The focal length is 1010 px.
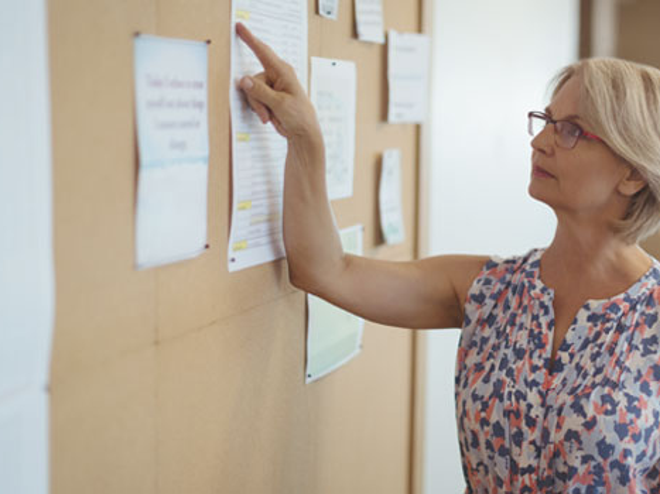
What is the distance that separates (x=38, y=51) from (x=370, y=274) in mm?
855

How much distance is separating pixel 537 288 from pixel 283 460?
526 mm

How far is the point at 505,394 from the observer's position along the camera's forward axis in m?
1.68

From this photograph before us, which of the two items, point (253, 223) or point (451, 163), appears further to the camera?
point (451, 163)

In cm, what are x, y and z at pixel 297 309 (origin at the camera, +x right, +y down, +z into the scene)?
(-5, 11, 171)

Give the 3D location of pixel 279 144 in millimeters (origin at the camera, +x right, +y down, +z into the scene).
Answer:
(-79, -159, 1580)

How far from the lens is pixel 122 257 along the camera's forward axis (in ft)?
3.83

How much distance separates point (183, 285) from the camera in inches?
51.8

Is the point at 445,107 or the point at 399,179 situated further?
the point at 445,107

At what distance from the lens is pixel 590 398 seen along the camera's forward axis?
62.8 inches

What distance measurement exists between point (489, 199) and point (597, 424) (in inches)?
66.5

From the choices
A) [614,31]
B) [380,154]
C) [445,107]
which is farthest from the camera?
[614,31]

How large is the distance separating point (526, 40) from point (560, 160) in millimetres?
2232

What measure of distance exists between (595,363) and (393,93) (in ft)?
2.35

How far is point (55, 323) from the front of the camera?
3.42 feet

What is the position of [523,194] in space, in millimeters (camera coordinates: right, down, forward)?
(735, -202, 3806)

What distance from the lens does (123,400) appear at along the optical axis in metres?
1.20

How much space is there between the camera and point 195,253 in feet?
4.40

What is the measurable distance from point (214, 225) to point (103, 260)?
281 millimetres

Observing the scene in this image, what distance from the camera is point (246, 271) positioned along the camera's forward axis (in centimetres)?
150

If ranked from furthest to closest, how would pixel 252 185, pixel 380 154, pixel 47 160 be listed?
pixel 380 154 > pixel 252 185 > pixel 47 160

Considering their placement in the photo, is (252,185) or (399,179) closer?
(252,185)

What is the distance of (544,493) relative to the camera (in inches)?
64.9
